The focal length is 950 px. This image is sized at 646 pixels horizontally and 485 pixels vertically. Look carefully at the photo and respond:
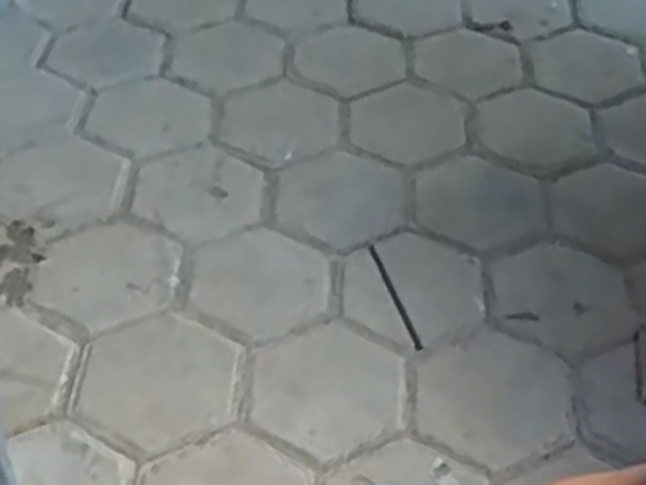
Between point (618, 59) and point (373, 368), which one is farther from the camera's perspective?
point (618, 59)

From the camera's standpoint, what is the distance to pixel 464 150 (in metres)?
1.469

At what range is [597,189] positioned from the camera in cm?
141.2

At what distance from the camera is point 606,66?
1.592 metres

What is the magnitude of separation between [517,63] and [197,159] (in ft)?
1.836

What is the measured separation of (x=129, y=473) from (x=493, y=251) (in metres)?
0.557

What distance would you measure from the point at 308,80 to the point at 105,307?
577 mm

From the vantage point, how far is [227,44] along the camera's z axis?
1.705 m

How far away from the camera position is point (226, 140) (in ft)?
4.987

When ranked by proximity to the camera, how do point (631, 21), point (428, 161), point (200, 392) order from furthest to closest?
1. point (631, 21)
2. point (428, 161)
3. point (200, 392)

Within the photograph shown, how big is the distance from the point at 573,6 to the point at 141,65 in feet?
2.502

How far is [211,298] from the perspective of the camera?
4.179 feet

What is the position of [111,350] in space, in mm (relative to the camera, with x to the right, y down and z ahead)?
(-261, 137, 1210)

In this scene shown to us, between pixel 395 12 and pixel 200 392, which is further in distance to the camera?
pixel 395 12

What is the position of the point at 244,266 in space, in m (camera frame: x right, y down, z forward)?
(-0.105, 0.034, 1.313)

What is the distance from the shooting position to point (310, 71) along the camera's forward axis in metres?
1.645

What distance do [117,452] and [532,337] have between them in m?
0.531

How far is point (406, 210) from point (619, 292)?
330 millimetres

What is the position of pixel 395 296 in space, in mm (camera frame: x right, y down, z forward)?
(98, 72, 1265)

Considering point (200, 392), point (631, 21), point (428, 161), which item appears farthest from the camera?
point (631, 21)

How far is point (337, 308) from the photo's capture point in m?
1.256

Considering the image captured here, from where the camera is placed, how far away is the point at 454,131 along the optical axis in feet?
4.931
